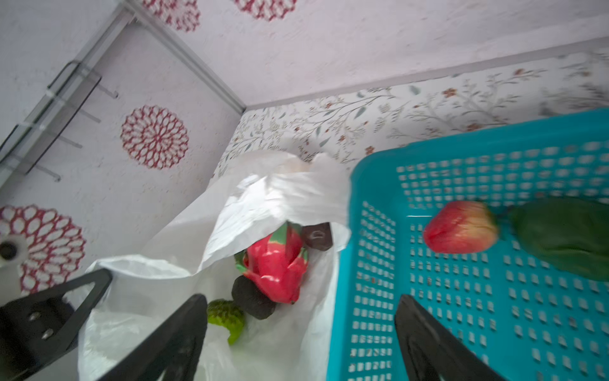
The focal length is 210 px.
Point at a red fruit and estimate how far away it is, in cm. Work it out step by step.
Pixel: (459, 231)
Edges: (460, 201), (460, 253)
Apparent size = 253 - 201 = 52 px
Actual size ≈ 5.2 cm
Distance = focal length · actual size / apparent size = 210 · 5.2 / 52 = 21.0 cm
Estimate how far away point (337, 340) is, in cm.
19.1
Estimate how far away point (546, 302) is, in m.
0.199
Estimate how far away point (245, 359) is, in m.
0.343
